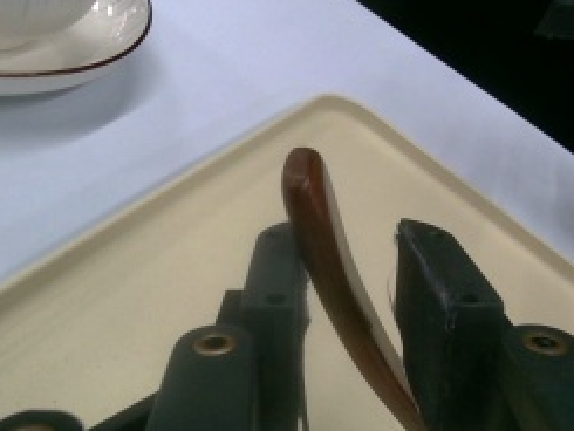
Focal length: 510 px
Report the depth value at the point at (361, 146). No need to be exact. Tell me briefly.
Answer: Approximately 33 cm.
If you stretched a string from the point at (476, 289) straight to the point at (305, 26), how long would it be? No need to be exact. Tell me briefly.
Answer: 39 cm or so.
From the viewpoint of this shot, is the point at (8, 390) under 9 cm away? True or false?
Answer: false
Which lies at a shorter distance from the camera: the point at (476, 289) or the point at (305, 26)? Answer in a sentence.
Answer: The point at (476, 289) is in front.
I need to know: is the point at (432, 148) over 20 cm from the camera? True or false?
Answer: true
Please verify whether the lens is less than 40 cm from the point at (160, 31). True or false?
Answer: true
